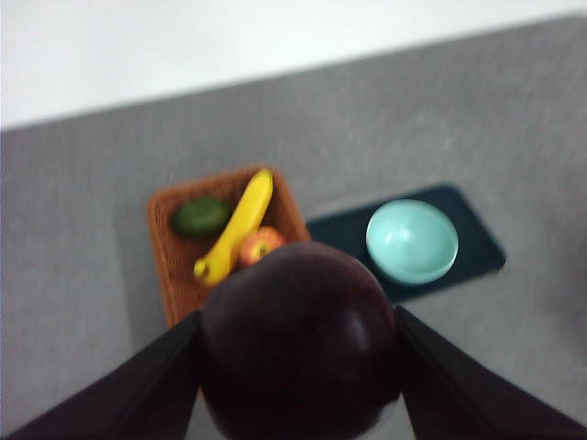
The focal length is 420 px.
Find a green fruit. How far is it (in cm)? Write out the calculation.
Location: (200, 216)
Edges: (170, 225), (231, 209)
Span in the image = sqrt((231 - 170)**2 + (225 - 209)**2) = 63 px
Physical span ~ 8.7 cm
Distance = focal length * physical span / span in the image = 420 * 8.7 / 63 = 58.0 cm
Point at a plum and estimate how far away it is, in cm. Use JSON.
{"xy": [297, 340], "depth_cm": 9.1}
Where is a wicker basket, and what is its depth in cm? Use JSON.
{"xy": [174, 265], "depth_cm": 55.3}
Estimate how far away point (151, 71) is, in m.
0.747
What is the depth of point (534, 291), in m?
0.591
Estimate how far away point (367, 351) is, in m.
0.094
